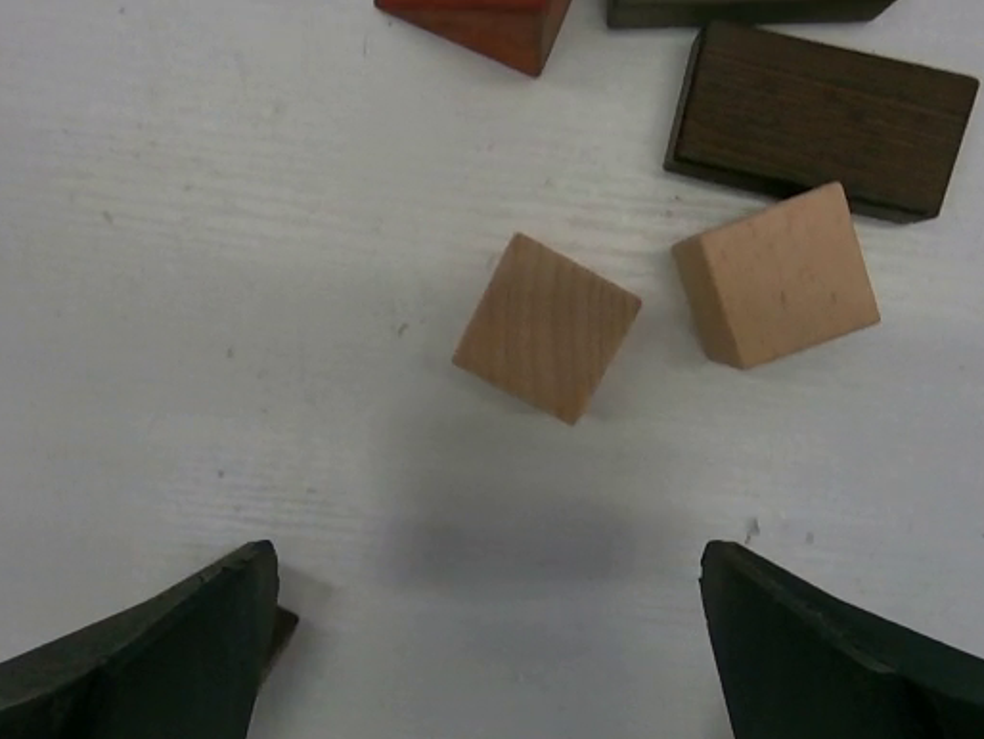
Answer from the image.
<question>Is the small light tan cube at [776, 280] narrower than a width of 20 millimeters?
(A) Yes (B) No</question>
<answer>(B)</answer>
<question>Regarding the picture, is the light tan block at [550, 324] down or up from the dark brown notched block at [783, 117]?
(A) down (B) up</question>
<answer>(A)</answer>
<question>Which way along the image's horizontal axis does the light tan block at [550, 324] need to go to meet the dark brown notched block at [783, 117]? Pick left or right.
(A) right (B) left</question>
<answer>(A)</answer>
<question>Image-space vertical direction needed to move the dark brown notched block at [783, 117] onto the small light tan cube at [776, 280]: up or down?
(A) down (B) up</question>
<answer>(A)</answer>
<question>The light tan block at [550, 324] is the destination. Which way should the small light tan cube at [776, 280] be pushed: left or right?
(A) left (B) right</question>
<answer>(A)</answer>
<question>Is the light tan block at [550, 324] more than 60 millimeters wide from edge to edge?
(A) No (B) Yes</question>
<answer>(A)</answer>
